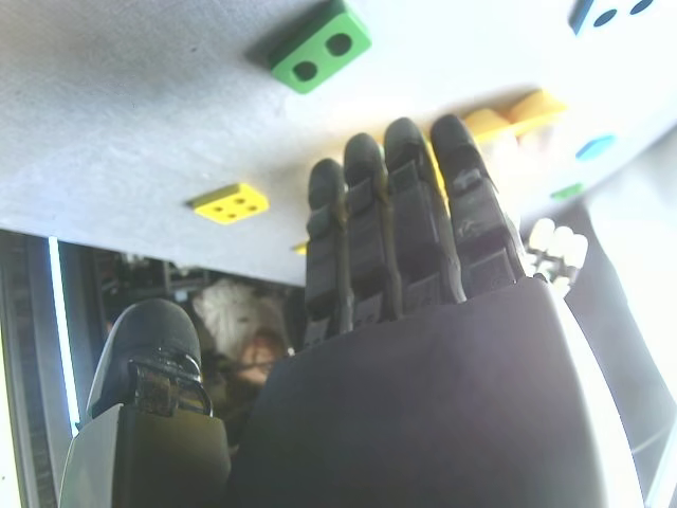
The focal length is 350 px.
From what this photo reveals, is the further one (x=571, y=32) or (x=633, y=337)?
(x=633, y=337)

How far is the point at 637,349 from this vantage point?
53.9cm

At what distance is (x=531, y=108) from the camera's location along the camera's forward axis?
23.3cm

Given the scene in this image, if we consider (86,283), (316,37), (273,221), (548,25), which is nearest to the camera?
(316,37)

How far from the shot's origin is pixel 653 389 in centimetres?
52.1

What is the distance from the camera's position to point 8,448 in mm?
308

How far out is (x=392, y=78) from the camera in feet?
0.611

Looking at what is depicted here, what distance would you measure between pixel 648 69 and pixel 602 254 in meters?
0.400

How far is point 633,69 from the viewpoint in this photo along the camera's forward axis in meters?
0.247

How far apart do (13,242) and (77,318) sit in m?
0.106

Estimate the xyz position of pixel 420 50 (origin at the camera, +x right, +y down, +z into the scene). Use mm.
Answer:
(29, -109, 173)

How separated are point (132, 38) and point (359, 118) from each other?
119 mm

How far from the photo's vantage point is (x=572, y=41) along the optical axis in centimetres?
20.1

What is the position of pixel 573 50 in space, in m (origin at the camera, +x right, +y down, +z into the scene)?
(0.128, -0.133, 0.208)

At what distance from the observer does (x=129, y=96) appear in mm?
147

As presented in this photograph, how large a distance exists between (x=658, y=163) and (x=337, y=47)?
46.6 cm

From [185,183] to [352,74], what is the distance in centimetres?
12.4

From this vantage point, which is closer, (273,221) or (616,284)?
(273,221)

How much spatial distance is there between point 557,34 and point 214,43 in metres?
0.180

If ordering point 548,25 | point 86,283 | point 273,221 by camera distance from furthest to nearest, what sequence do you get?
point 86,283
point 273,221
point 548,25

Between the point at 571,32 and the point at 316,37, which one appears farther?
the point at 571,32

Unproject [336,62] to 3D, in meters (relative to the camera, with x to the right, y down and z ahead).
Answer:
(-0.011, -0.090, 0.152)

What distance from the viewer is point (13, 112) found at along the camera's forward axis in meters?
0.136
